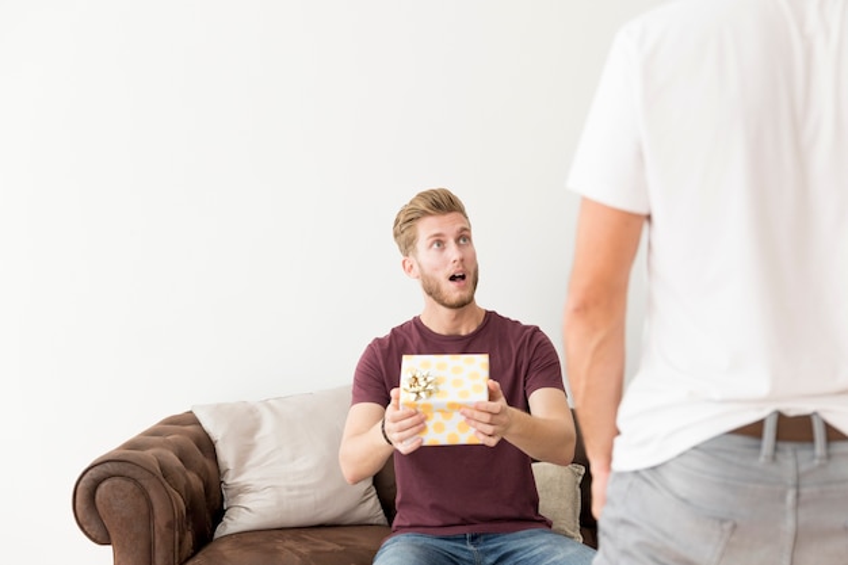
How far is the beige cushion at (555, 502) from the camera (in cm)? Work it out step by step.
Edges: (574, 464), (575, 539)
Real size ≈ 23.1 cm
Size in pixels = √((575 − 574)² + (539 − 464)²) = 75 px
Focal length ≈ 1020 px
Distance from the camera = focal length × real size / size in pixels = 1020 × 23.1 / 75 = 314.2 cm
